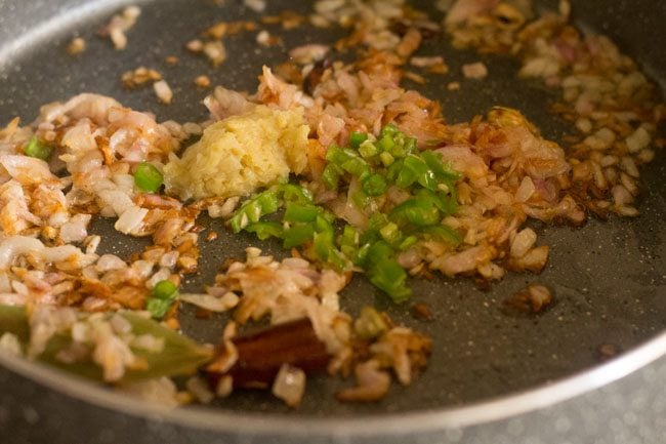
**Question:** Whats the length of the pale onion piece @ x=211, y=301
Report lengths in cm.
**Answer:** 1.5

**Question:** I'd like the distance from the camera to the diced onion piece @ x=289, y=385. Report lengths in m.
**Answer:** 0.313

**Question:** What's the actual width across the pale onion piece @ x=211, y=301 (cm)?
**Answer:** 0.4

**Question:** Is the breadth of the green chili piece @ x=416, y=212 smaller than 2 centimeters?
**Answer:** yes

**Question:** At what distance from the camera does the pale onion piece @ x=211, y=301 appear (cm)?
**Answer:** 33.5

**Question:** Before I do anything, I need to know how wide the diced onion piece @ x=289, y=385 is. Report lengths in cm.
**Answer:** 0.8

